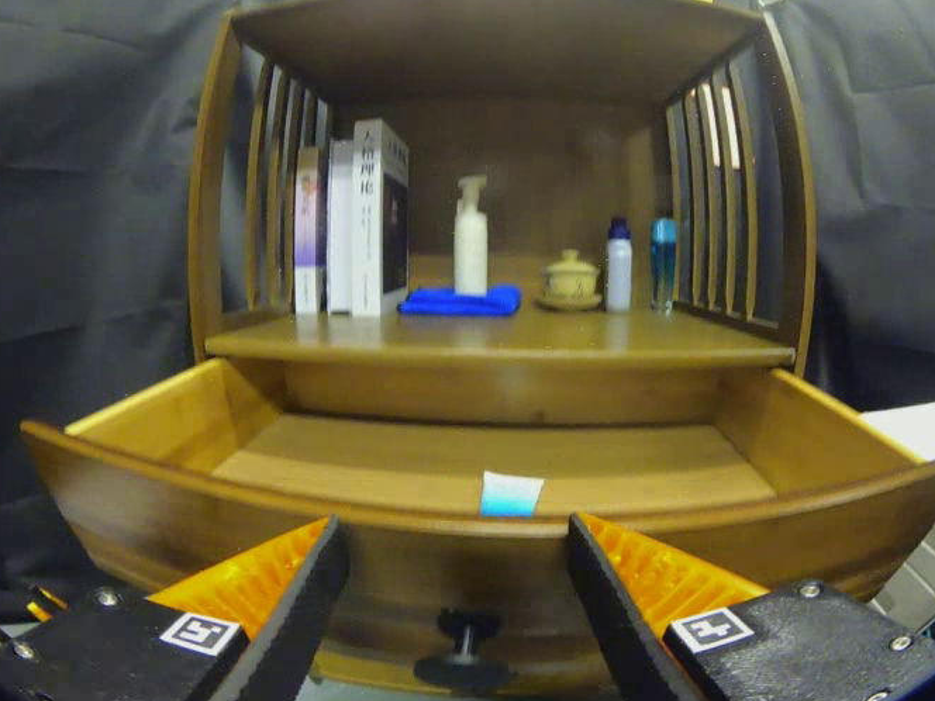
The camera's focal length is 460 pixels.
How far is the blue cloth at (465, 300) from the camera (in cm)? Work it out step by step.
Physical size ≈ 14.1 cm
Edges: (404, 300), (520, 300)
Size in the image = 520 - 404 = 116 px
Distance from the camera = focal length * physical size / size in the image = 460 * 14.1 / 116 = 55.9 cm
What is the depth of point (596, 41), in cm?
41.3
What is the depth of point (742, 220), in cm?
42.7
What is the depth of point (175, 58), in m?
0.829
